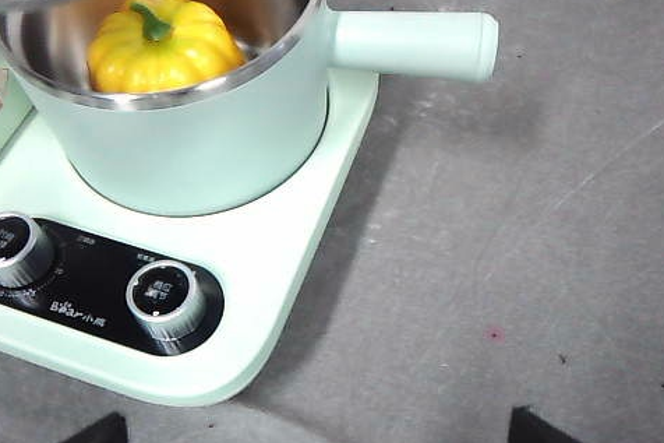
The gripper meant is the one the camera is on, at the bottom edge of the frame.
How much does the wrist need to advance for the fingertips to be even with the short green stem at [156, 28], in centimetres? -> 24.3 cm
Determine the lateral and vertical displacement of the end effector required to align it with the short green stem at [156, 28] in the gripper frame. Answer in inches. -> left 3.2 in, then up 2.9 in
